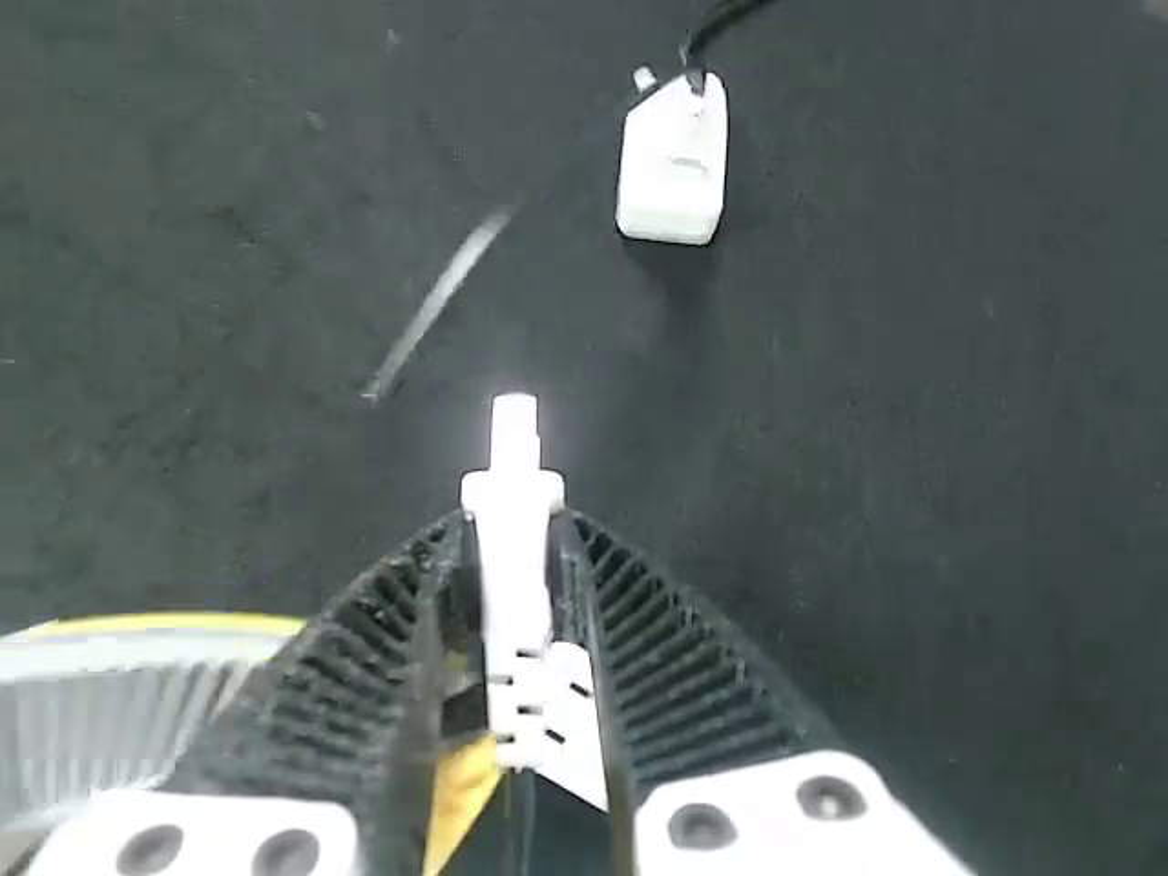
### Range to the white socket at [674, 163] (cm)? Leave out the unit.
22.6

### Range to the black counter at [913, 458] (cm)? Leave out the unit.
23.7

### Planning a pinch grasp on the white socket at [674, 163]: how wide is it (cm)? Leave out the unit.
3.0

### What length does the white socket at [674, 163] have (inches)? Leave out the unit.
1.9

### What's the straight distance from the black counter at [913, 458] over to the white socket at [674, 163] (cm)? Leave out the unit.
10.7

